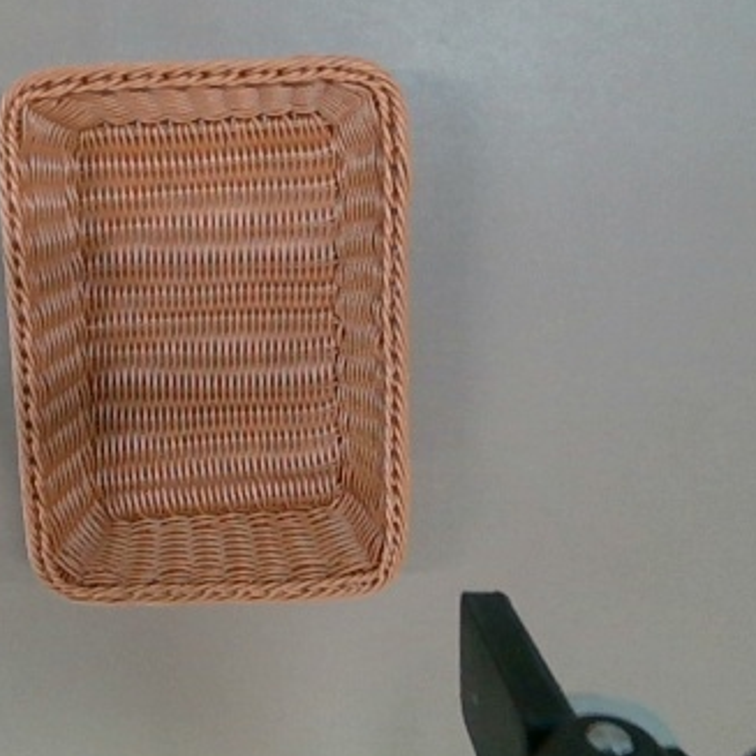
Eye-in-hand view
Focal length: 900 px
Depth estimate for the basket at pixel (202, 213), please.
Around 59.9 centimetres
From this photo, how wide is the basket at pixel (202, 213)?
Around 24.2 centimetres
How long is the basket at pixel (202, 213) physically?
Around 34.1 centimetres
